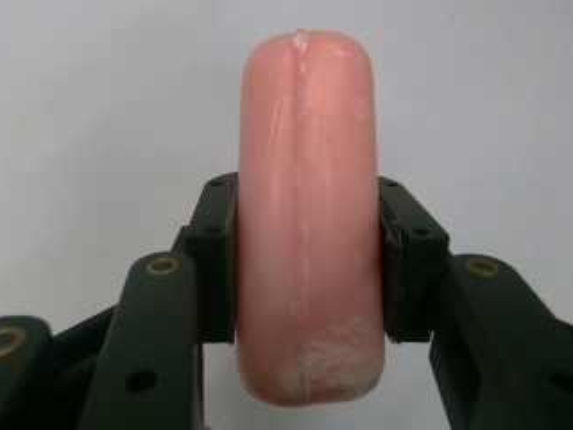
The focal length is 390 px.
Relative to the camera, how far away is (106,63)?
0.182 metres

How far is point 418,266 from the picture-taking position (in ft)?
0.253

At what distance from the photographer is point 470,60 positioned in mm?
203

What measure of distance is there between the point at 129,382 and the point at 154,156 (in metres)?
0.138

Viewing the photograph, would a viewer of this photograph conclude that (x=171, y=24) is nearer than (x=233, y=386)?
No

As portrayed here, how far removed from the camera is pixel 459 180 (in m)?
0.188

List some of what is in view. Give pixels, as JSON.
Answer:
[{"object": "sausage", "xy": [307, 215]}]

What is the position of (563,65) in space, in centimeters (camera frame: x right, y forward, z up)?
(14.7, 20.9, 7.9)

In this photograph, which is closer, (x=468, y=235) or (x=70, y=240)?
(x=70, y=240)

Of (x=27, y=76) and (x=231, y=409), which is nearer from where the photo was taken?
(x=231, y=409)

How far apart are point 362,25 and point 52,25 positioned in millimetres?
153

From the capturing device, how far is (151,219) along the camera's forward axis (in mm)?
168

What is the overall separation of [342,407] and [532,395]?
125 millimetres

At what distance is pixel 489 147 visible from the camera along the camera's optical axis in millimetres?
194

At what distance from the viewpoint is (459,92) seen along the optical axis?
199 millimetres

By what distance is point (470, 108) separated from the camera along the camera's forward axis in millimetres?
197

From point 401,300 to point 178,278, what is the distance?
0.147 ft

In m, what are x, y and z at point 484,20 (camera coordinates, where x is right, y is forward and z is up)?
(0.106, 0.209, 0.104)
